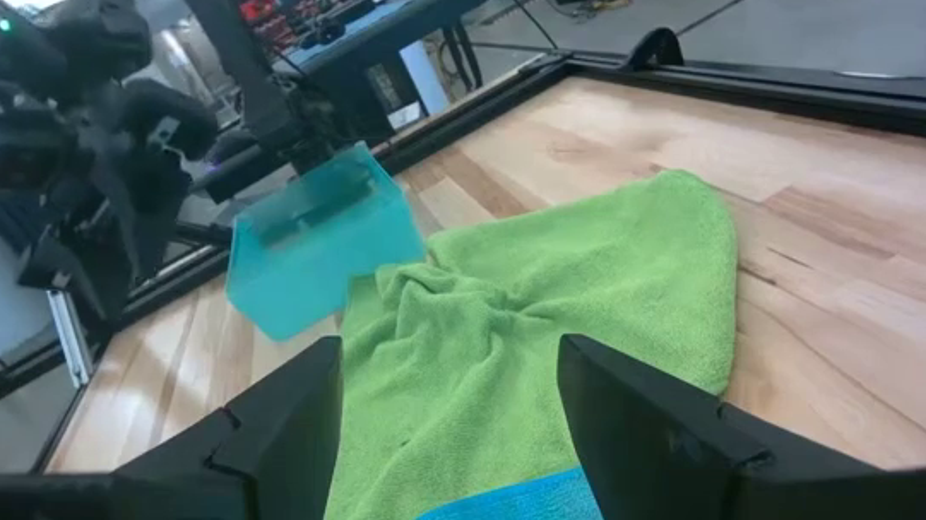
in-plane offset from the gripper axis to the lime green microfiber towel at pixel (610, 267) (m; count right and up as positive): +0.131, -0.078
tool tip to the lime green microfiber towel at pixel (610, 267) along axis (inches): 9.7
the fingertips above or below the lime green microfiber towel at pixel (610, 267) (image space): below
